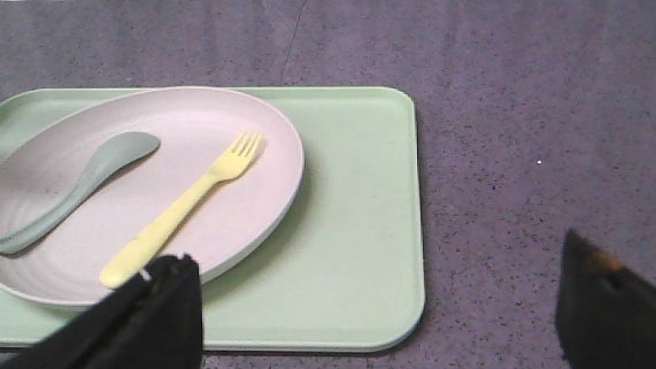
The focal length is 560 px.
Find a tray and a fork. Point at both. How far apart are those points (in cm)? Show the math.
Tray: at (333, 284), depth ~ 35.6 cm
Fork: at (241, 154), depth ~ 45.0 cm
Gap across the image ~ 11.1 cm
Depth gap = 45.0 - 35.6 = 9.4 cm
Distance = sqrt(gap across the image**2 + depth gap**2) = sqrt(11.1**2 + 9.4**2) = 14.5 cm
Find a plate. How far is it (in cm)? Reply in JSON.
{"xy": [198, 121], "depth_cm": 48.3}
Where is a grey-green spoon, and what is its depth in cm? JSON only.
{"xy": [123, 148], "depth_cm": 44.6}
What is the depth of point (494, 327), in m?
0.330
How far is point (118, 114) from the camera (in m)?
0.476
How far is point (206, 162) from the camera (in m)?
0.450
